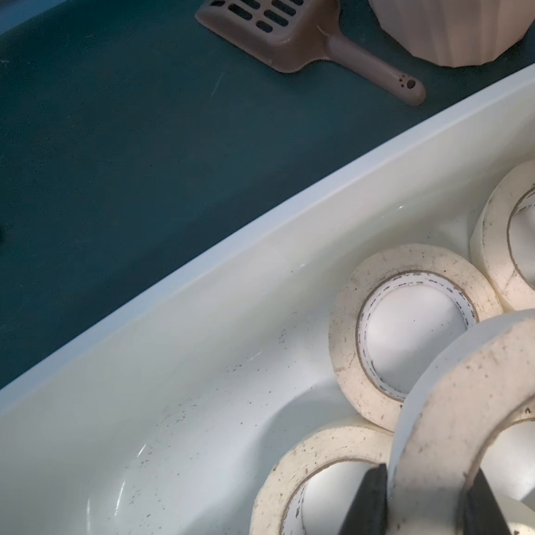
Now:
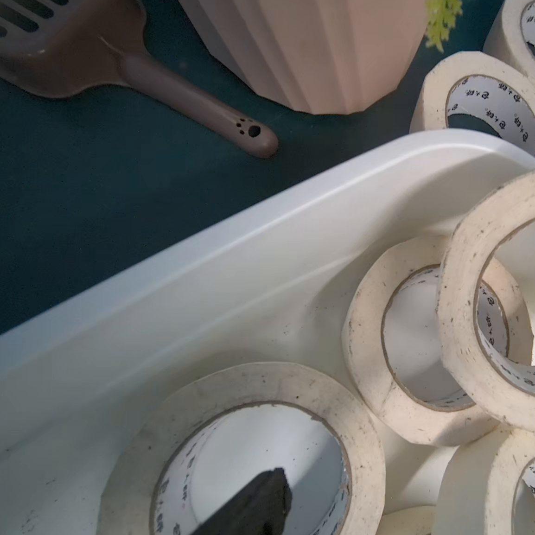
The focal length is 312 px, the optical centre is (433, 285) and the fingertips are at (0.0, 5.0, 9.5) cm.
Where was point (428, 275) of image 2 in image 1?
out of view
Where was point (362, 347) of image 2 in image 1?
[492, 241]
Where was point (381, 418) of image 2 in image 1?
[504, 297]
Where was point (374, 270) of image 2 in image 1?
[504, 182]
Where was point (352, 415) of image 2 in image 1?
[483, 290]
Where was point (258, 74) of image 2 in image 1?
[418, 37]
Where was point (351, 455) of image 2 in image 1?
[481, 317]
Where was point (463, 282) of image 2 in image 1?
out of view
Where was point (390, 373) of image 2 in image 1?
[512, 264]
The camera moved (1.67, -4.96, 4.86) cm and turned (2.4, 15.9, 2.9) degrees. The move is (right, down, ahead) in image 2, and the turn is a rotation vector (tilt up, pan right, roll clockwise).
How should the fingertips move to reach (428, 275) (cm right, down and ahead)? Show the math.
Same point in image 1: out of view, so can't triangulate
Depth ~ 19.4 cm
Right of the camera = (x - centre x) * depth / focal length = (428 - 433) * 19.4 / 312 = -0.3 cm
Down from the camera = (y - centre y) * depth / focal length = (275 - 285) * 19.4 / 312 = -0.6 cm
Offset = (right, down, depth) - fingertips = (-0.3, -0.6, 19.4) - (0.0, 5.0, 9.5) = (-0.3, -5.6, 9.9) cm
Between the fingers? no
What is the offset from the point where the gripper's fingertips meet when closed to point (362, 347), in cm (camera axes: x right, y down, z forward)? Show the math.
Same point in image 1: (492, 241)
Lens distortion: small, but non-square pixels can throw off triangulation
Depth ~ 16.3 cm
Right of the camera ~ -3.7 cm
Down from the camera ~ 3.0 cm
Offset = (right, down, depth) - fingertips = (-3.7, 3.0, 16.3) - (0.0, 5.0, 9.5) = (-3.7, -2.0, 6.8) cm
Between the fingers? no
